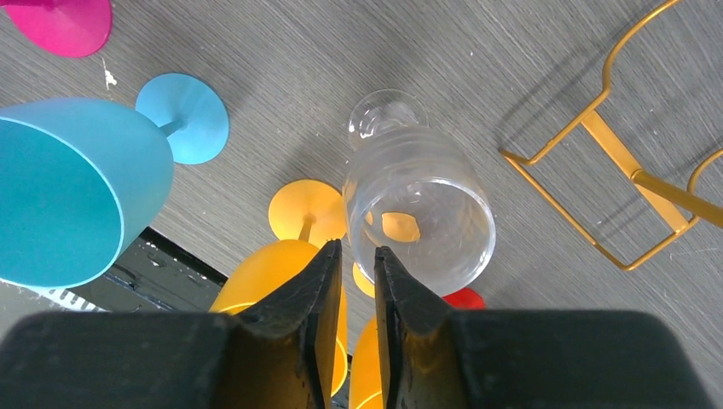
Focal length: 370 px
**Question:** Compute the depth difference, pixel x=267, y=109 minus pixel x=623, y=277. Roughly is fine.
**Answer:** -9 cm

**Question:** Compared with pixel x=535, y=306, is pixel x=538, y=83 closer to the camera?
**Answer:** yes

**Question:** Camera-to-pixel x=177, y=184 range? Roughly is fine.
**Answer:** 33 cm

